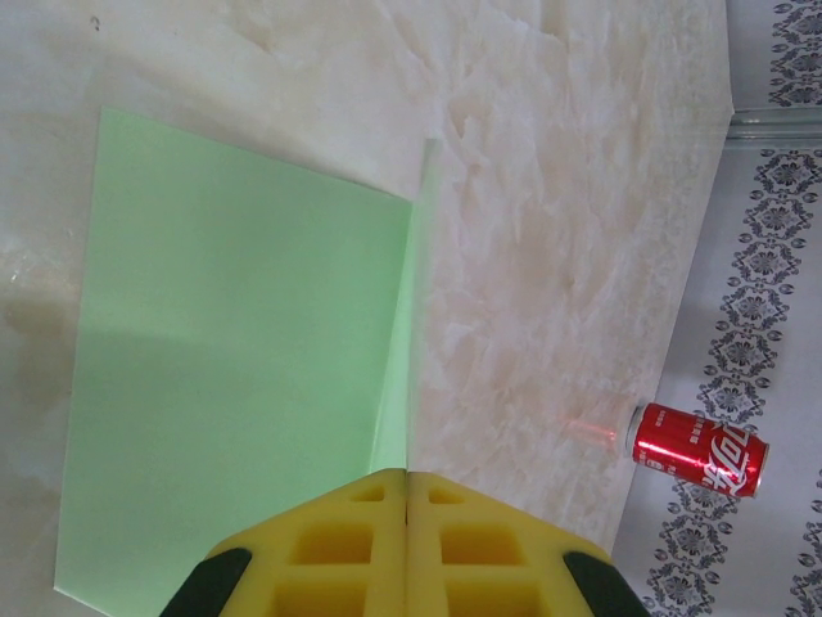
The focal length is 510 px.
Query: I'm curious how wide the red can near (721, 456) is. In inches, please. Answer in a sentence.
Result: The red can near (721, 456) is approximately 2.4 inches in width.
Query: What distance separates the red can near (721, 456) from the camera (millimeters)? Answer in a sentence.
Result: The distance from the camera to the red can near (721, 456) is 466 millimeters.
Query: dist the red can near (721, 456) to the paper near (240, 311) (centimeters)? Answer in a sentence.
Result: A string stretched from the red can near (721, 456) to the paper near (240, 311) would measure 49.7 centimeters.
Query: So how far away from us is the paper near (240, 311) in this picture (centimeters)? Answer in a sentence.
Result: In camera coordinates, the paper near (240, 311) has a depth of 12.7 centimeters.
